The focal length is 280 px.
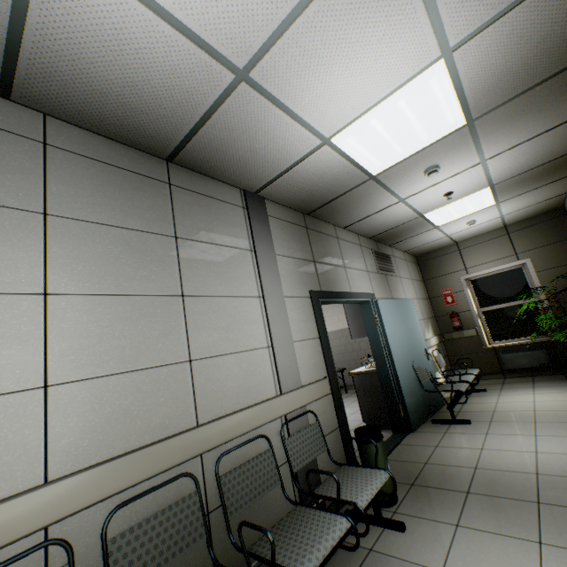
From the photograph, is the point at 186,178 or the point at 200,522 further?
the point at 186,178

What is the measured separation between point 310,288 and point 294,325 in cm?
63

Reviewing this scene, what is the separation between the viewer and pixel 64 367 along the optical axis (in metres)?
1.52

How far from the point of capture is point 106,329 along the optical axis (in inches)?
67.7

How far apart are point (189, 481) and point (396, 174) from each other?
3567 millimetres

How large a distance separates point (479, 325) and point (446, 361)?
114 centimetres

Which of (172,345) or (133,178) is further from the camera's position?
(133,178)

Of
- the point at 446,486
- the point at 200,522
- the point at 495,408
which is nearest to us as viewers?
the point at 200,522

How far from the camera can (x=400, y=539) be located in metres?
2.17

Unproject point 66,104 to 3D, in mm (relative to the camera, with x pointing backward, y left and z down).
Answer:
(-1768, 1356, -1119)

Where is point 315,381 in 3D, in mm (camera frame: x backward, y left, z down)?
(-2955, -337, 1020)

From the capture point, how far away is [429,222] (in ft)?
17.3

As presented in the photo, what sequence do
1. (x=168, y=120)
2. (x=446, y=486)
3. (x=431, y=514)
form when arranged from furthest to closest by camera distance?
(x=446, y=486)
(x=431, y=514)
(x=168, y=120)

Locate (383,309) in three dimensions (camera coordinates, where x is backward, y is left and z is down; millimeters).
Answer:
(-4680, -1645, 431)

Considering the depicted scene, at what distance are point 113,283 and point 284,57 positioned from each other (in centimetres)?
178

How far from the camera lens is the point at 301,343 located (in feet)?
10.00

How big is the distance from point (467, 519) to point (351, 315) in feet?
10.4

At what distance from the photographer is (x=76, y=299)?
1.65 meters

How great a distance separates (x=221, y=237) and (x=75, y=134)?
4.10ft

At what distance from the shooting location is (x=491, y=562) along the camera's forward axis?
183cm

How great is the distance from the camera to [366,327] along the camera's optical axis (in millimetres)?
4680

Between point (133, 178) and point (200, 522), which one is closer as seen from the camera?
point (200, 522)

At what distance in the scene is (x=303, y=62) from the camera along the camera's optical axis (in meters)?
1.81
